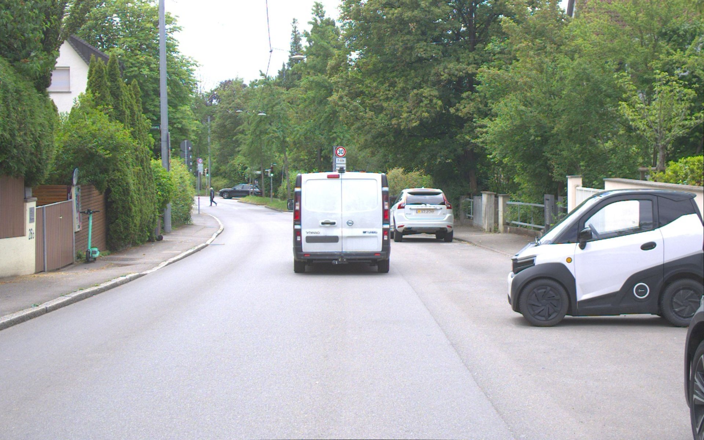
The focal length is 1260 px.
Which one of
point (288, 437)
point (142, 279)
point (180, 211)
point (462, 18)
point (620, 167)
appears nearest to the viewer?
point (288, 437)

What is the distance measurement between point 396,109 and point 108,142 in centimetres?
2342

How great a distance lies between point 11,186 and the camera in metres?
21.6

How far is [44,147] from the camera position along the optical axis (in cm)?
2116

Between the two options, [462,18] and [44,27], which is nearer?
[44,27]

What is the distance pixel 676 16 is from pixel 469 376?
24620 millimetres

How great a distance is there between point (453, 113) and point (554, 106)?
641 inches

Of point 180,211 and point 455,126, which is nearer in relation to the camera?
point 180,211

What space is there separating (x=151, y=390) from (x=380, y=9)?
42.1 m

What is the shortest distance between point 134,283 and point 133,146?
7867 mm

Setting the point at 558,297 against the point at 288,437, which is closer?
the point at 288,437

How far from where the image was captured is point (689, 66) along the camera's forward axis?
1289 inches

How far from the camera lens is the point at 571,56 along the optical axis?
3447 centimetres

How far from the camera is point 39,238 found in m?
23.3

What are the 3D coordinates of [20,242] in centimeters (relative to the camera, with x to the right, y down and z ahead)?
(-575, 46, 2197)

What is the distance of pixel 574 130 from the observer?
33958 millimetres

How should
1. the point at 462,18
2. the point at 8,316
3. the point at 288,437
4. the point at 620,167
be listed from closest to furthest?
1. the point at 288,437
2. the point at 8,316
3. the point at 620,167
4. the point at 462,18

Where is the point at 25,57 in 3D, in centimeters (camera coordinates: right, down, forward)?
(-542, -263, 2104)

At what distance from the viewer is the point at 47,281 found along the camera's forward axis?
2185cm

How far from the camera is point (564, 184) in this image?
3734 centimetres

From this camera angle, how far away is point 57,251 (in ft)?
82.2

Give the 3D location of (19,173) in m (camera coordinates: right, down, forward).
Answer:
(-5.51, -0.69, 20.95)

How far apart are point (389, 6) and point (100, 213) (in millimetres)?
24889
